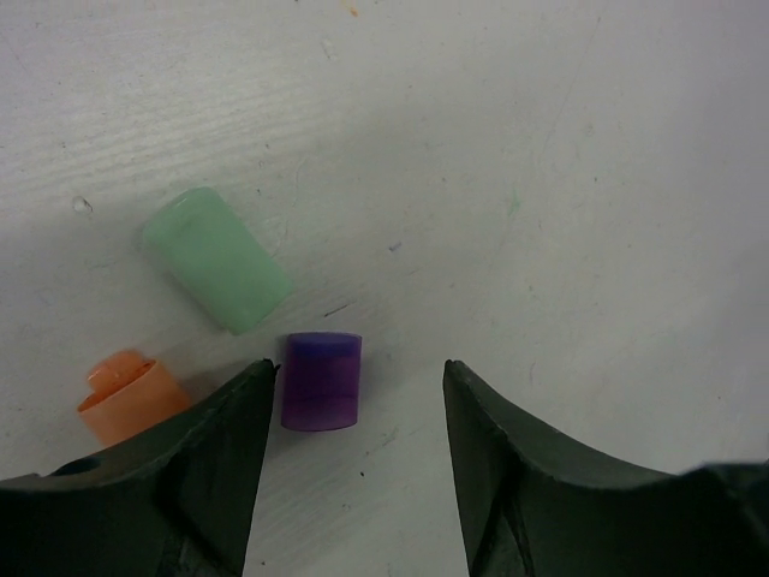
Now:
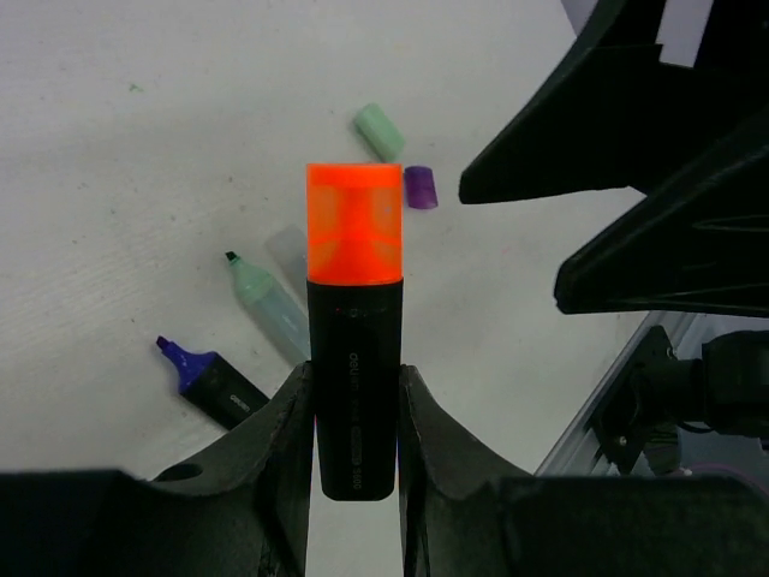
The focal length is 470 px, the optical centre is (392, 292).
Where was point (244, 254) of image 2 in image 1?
out of view
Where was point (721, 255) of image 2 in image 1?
out of view
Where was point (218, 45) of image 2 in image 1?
out of view
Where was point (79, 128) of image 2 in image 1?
out of view
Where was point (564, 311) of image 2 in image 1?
moved
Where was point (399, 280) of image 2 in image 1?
moved
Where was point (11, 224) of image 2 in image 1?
out of view
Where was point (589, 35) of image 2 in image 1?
moved
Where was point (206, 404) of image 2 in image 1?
out of view
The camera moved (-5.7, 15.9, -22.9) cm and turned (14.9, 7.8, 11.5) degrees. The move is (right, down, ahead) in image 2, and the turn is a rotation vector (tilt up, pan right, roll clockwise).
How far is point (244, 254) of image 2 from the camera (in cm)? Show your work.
Match in image 1: out of view, so can't triangulate
Depth by eye ≈ 28.0 cm
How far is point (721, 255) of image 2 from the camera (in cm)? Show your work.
Match in image 1: out of view, so can't triangulate
Depth by eye ≈ 11.9 cm
